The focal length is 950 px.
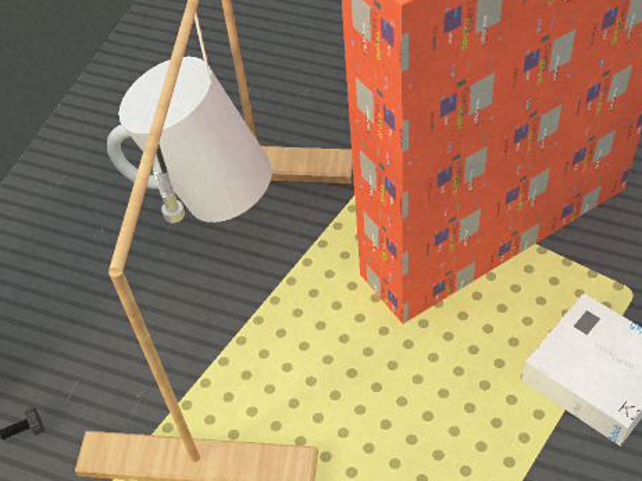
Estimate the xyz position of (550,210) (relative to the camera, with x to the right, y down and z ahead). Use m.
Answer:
(0.171, -0.022, 0.707)

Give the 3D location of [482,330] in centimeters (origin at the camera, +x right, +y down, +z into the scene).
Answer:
(11.8, 6.5, 68.6)

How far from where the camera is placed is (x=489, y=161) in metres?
0.610

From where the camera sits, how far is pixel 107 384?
0.683 meters

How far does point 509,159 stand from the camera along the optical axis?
622 millimetres

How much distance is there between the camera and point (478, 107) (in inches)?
22.14

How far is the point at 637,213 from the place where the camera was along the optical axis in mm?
743

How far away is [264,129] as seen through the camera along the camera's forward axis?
0.827 metres

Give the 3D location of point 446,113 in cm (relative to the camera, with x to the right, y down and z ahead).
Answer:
(7.2, -7.3, 54.8)

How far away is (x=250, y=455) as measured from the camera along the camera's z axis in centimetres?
62.7

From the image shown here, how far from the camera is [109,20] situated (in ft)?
6.567

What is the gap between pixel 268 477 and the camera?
616 millimetres
